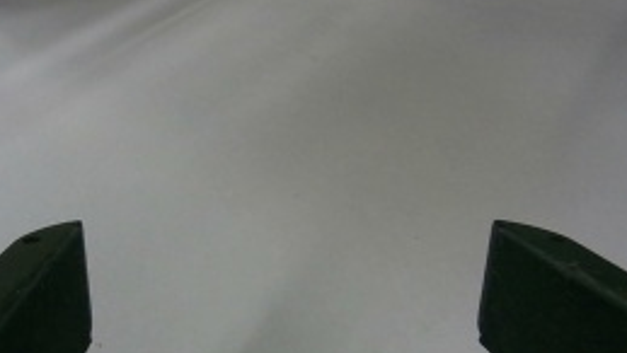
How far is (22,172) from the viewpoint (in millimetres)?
195

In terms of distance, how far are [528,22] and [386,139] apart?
0.157 meters

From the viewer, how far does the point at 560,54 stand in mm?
322

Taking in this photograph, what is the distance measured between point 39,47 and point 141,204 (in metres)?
0.118

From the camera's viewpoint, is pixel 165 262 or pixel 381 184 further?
pixel 381 184

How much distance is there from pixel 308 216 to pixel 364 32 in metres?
0.143

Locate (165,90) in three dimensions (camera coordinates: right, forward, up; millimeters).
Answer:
(-70, 243, 40)

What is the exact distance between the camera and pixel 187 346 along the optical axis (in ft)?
0.521

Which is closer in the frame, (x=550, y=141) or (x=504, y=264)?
(x=504, y=264)

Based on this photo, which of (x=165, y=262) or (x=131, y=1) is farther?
(x=131, y=1)

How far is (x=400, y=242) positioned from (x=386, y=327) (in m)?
0.038

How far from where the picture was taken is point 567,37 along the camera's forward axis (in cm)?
33.7

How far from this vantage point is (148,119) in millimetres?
228

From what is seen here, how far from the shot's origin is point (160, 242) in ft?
0.603

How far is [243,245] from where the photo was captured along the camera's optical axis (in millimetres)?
190

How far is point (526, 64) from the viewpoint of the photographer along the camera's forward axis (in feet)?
1.013

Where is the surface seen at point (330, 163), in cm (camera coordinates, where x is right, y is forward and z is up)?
(0.6, 22.8, 0.5)

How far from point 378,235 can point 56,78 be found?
0.164m

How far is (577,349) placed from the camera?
81 mm

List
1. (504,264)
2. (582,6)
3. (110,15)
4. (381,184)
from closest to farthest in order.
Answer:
(504,264) < (381,184) < (110,15) < (582,6)

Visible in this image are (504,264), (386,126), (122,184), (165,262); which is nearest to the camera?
(504,264)

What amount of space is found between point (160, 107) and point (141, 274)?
0.296 ft

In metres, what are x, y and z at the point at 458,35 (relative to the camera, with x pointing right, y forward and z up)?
(0.081, 0.321, 0.080)
